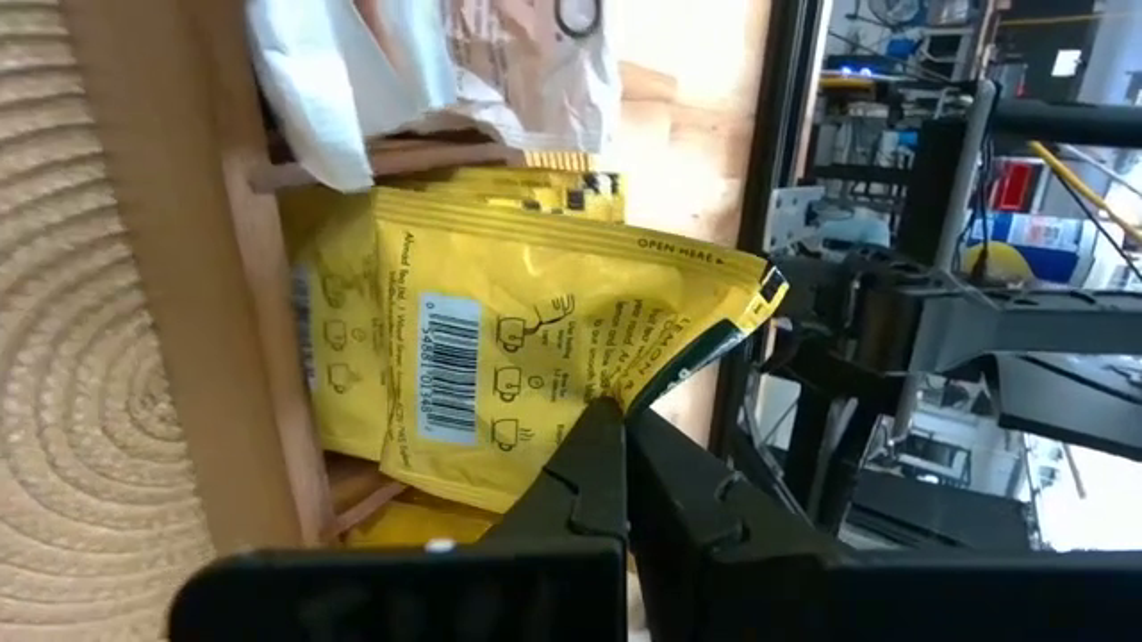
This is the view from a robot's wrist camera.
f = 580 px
Along its longest axis, how long is the printed barcode at pixel (450, 312)? Somewhere around 30 millimeters.
The printed barcode at pixel (450, 312) — depth? Its depth is about 110 millimeters.
What does the printed barcode at pixel (450, 312) measure across? I'd put it at 12 millimeters.
